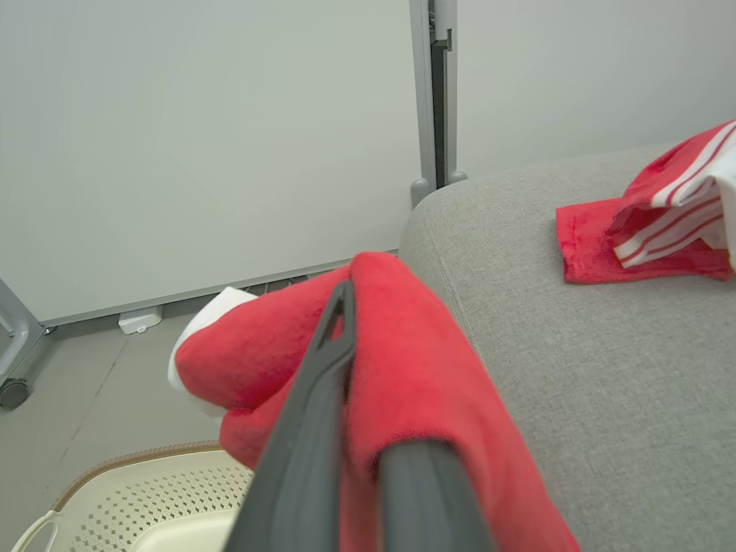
distance camera the garment @ (412, 369)
I need it in cm. Use a full sentence.
Measured from the camera, the garment @ (412, 369) is 7.1 centimetres away.

Compare the depth of the point at (238, 425) and the point at (225, 221); which is closer to the camera? Use a full sentence.
Looking at the point at (238, 425) and the point at (225, 221), the camera sits closer to the point at (238, 425).

What distance separates the point at (105, 234) from the camera? I need it in cm. Use a full sentence.
From where the picture was taken, the point at (105, 234) is about 74.4 centimetres away.

What's the distance to the point at (535, 415) from the camera position? I need it in cm. Use a full sentence.
The z-distance from the camera to the point at (535, 415) is 23.3 centimetres.

